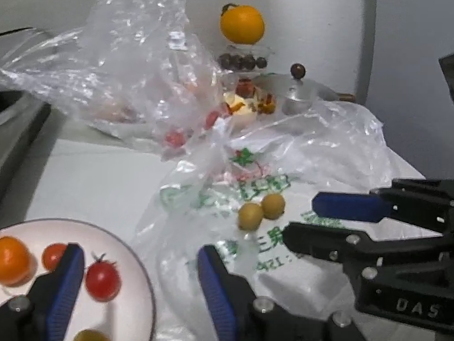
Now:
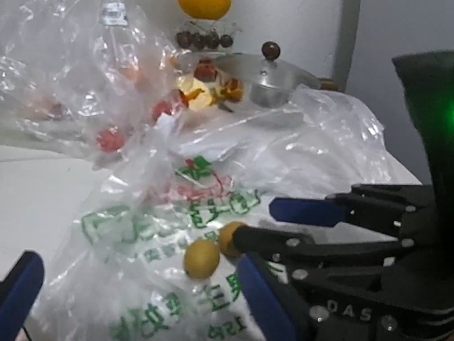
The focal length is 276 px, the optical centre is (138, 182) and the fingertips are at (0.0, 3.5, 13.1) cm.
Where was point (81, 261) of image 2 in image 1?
[160, 219]
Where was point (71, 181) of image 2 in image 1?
[144, 169]
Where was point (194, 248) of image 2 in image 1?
[243, 209]
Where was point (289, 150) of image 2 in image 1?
[310, 144]
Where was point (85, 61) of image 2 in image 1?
[157, 76]
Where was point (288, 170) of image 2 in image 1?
[310, 161]
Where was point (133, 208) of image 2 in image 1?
[199, 184]
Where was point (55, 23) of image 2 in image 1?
[136, 46]
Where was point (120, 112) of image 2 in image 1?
[183, 117]
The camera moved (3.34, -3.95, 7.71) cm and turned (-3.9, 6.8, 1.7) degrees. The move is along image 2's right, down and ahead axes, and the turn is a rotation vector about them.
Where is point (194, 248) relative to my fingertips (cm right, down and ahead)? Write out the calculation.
Match in image 1: (243, 209)
Lens distortion: small
Without the rotation = (243, 209) rotated by (3.9, -6.8, -1.7) degrees = (207, 187)
Parallax in y = 187 - 248 = -61 px
Pixels from centre = 187 - 182 = 5 px
Depth = (focal length * move down - pixels from centre * move ahead) / parallax = (276 * (-3.95) - 5 * 7.71) / (-61) = (-1090.2 - 38.55) / (-61) = -1128.75 / (-61) = 18.5 cm
Right of the camera ~ 3.9 cm
Down from the camera ~ 4.5 cm
Offset = (right, down, depth) - fingertips = (3.9, 4.5, 18.5) - (0.0, 3.5, 13.1) = (3.9, 1.0, 5.4) cm
Would closing now pinch that exact spot? no
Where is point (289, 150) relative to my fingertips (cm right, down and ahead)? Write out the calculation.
Match in image 1: (310, 144)
Lens distortion: too large to triangulate
Estimated depth ~ 21.4 cm
Right of the camera ~ 13.3 cm
Down from the camera ~ -2.8 cm
Offset = (right, down, depth) - fingertips = (13.3, -2.8, 21.4) - (0.0, 3.5, 13.1) = (13.3, -6.3, 8.3) cm
Would closing now pinch that exact spot? no
